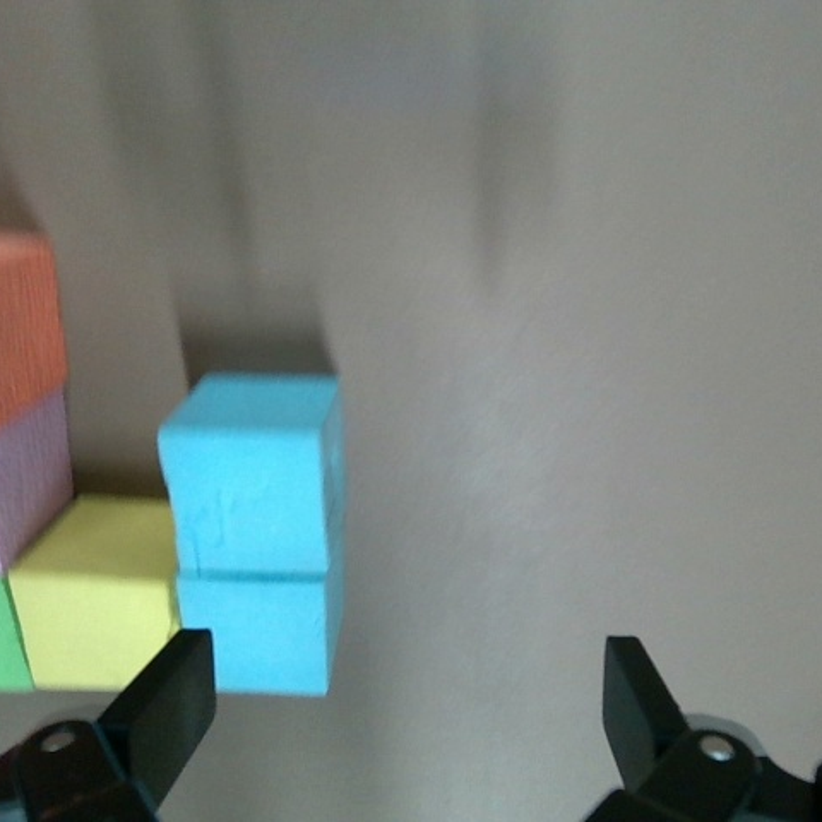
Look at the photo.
If someone accidentally deleted half the image and the yellow block seen at [95, 600] survived, which half went, left or right?
right
Should an alarm that triggers when the yellow block seen at [95, 600] is right of the gripper in the camera view stay silent?
yes
In a right-to-left scan of the image, is the light blue block seen at [250, 449] met before or after the midpoint?
after
Suppose you stand behind the camera facing the same way. Which shoulder, right or left, is the light blue block seen at [250, 449] closer to?
left
